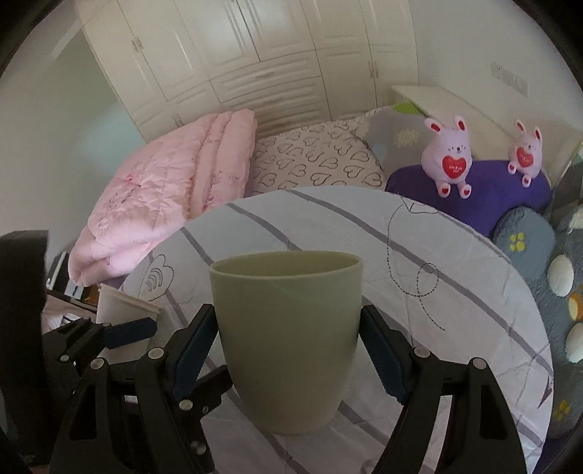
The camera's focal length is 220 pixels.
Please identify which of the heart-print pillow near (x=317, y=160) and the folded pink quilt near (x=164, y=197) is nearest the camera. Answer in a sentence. I'd say the folded pink quilt.
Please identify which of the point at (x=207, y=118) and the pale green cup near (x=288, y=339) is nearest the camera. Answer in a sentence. I'd say the pale green cup near (x=288, y=339).
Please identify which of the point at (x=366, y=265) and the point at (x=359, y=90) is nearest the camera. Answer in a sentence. I'd say the point at (x=366, y=265).
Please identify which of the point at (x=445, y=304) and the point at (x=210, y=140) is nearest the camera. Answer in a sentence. I'd say the point at (x=445, y=304).
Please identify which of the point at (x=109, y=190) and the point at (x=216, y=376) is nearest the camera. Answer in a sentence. I'd say the point at (x=216, y=376).
